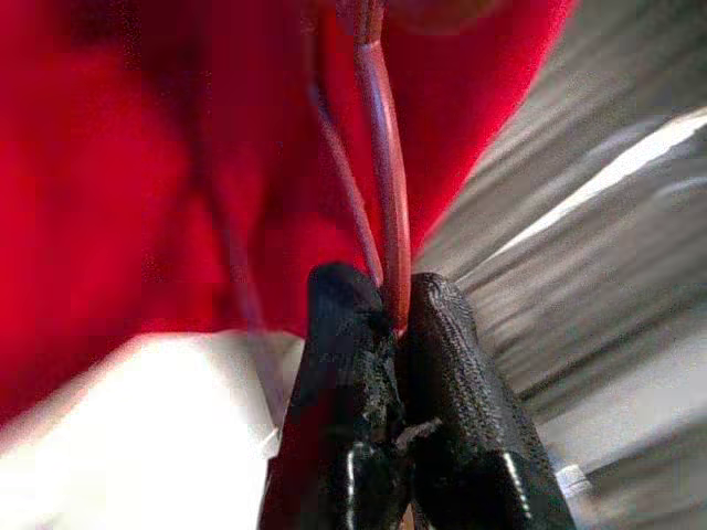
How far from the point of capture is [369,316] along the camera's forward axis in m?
0.07

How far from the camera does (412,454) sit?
6.3 cm

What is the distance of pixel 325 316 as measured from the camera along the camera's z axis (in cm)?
7.6

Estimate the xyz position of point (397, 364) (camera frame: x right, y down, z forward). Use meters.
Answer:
(0.007, 0.016, 0.072)

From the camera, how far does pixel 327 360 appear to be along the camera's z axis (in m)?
0.07

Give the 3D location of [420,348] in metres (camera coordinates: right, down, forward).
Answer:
(0.011, 0.013, 0.071)

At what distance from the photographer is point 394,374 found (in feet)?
0.22

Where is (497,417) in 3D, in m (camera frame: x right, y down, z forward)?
(0.019, 0.020, 0.060)

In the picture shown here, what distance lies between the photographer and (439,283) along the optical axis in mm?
85

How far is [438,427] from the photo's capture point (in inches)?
2.45

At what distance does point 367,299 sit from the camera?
2.95 inches

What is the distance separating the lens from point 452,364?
0.07 meters
